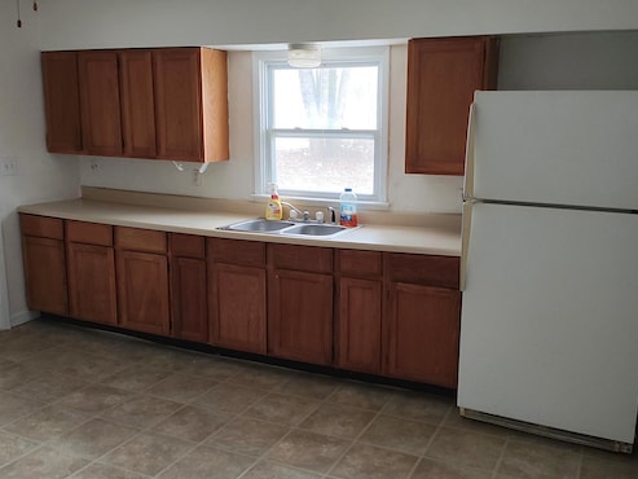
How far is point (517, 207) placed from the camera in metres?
2.73

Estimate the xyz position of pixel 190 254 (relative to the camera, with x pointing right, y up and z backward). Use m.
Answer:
(-0.81, -0.09, -3.82)

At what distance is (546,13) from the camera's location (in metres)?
2.93

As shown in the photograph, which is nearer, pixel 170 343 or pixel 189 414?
pixel 189 414

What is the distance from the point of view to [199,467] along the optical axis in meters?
2.67

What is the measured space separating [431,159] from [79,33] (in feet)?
8.81

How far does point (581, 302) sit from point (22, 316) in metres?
3.85

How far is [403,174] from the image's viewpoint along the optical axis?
3.76 m

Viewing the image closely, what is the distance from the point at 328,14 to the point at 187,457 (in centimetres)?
247

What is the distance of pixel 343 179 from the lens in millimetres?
3979

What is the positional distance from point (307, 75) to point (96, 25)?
1536 millimetres

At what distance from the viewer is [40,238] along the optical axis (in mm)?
4363

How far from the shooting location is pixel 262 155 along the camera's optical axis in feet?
13.7

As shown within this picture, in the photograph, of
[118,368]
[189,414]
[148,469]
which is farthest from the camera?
[118,368]

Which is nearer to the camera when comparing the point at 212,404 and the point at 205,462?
the point at 205,462

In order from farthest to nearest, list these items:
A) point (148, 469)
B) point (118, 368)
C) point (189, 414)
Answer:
point (118, 368) > point (189, 414) > point (148, 469)

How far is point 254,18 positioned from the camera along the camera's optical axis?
366cm

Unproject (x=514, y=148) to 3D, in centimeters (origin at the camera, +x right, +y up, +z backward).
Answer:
(89, 41, -270)

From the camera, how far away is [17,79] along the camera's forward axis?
14.1ft

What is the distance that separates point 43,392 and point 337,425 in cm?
167

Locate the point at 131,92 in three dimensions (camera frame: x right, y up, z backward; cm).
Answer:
(-129, 101, -415)

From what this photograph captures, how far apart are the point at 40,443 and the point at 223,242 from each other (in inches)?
56.6

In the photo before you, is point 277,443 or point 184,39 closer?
point 277,443
